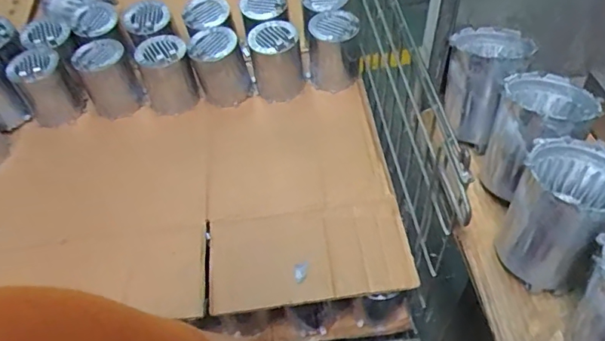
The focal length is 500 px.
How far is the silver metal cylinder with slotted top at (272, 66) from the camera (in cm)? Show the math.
Edge pixels: (269, 20), (286, 100)
Physical span ≈ 15.0 cm
Span in the image = √((286 - 269)² + (100 - 20)²) = 82 px
Depth = focal length · physical span / span in the image = 500 · 15.0 / 82 = 91.5 cm
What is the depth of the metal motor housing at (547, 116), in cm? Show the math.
Edge pixels: (483, 184), (591, 93)
Physical span ≈ 15.4 cm
Span in the image = √((591 - 483)² + (184 - 93)²) = 141 px
Depth = focal length · physical span / span in the image = 500 · 15.4 / 141 = 54.6 cm
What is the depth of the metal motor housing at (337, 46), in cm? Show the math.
Edge pixels: (333, 10), (335, 92)
Physical span ≈ 15.0 cm
Span in the image = √((335 - 333)² + (92 - 10)²) = 82 px
Depth = focal length · physical span / span in the image = 500 · 15.0 / 82 = 91.5 cm
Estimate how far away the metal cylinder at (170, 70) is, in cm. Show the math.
Edge pixels: (156, 35), (179, 113)
Physical span ≈ 14.6 cm
Span in the image = √((179 - 156)² + (113 - 35)²) = 81 px
Depth = focal length · physical span / span in the image = 500 · 14.6 / 81 = 90.1 cm
